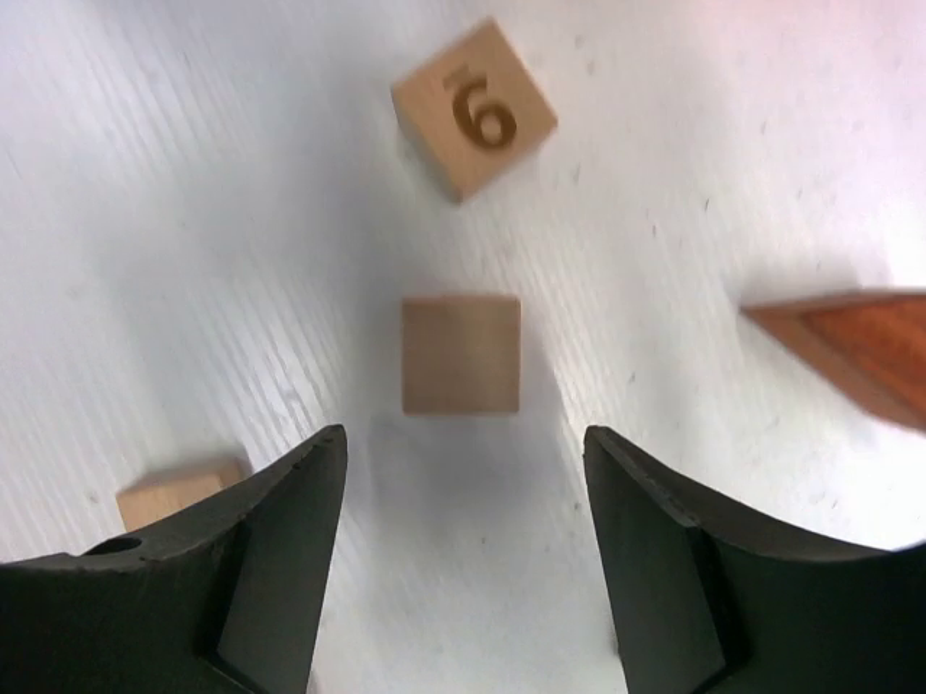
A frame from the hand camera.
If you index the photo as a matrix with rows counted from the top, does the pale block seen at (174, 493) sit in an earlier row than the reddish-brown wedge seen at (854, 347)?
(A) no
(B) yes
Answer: (A)
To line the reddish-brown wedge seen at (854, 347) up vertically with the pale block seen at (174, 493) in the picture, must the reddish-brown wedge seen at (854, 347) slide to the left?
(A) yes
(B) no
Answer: (A)
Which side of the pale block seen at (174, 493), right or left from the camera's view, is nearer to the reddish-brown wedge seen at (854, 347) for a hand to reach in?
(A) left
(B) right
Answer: (B)
